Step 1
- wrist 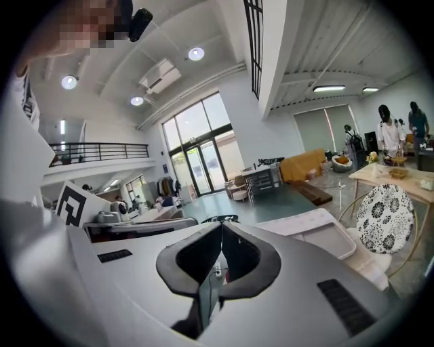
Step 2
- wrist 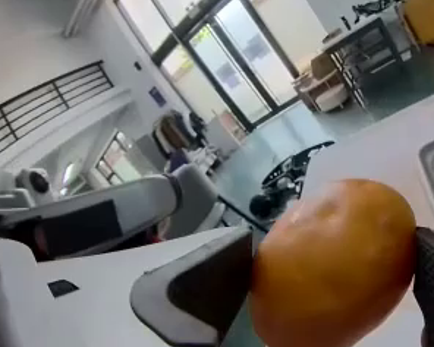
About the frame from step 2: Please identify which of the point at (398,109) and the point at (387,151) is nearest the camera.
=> point at (387,151)
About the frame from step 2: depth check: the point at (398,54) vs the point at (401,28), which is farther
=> point at (401,28)
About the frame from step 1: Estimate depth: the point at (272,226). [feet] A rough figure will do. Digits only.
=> 2
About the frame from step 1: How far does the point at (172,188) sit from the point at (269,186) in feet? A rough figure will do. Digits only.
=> 12
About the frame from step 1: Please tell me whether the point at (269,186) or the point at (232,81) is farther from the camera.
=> point at (232,81)
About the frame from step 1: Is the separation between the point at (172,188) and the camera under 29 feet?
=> Yes
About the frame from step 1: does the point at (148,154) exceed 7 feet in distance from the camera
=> Yes
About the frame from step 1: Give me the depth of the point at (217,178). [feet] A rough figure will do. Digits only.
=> 15
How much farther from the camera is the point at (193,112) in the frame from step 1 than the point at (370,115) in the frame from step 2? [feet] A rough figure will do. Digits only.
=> 9
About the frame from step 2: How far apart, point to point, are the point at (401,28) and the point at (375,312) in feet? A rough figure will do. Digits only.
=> 12
